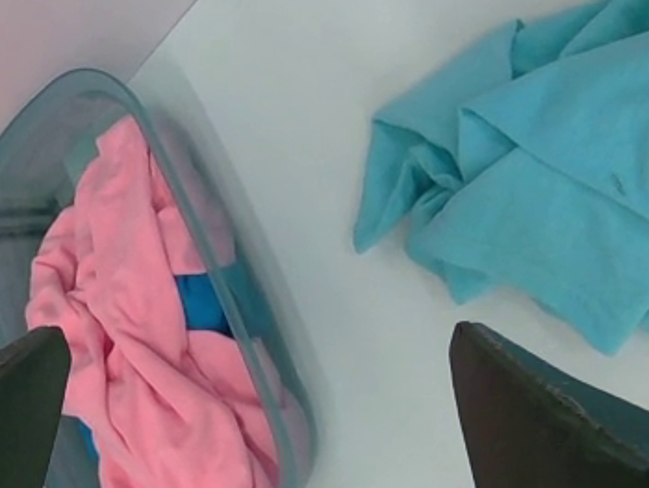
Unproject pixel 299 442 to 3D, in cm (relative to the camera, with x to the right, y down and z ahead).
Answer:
(-1.6, 12.0, 43.8)

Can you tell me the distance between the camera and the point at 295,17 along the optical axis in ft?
1.56

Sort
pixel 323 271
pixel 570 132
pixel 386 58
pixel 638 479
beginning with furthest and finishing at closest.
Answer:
1. pixel 323 271
2. pixel 386 58
3. pixel 570 132
4. pixel 638 479

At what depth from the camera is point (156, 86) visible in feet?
1.82

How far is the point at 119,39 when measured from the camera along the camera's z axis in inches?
20.45

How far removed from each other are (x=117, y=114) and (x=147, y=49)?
61 mm

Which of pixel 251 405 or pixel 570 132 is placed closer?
pixel 570 132

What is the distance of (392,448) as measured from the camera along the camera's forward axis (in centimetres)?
45.7

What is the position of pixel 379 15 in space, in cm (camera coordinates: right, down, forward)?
(3.2, -13.7, 44.0)

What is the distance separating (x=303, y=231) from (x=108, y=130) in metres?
0.18

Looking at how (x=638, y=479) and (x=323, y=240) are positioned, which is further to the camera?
(x=323, y=240)

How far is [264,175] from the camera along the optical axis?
50.0cm

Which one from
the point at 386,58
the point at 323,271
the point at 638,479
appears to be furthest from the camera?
the point at 323,271

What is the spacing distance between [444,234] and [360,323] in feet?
0.41

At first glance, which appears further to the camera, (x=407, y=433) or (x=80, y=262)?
(x=80, y=262)

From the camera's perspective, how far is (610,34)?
34.7 centimetres

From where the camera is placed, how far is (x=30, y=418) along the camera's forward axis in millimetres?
122

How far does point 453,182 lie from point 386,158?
0.08m

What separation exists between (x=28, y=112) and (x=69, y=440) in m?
0.26

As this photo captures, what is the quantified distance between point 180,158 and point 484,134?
0.22 meters

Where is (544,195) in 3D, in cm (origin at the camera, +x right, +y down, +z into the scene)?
(9.6, -2.1, 32.7)

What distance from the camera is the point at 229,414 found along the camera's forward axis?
0.46 metres

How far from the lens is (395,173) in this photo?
423 mm
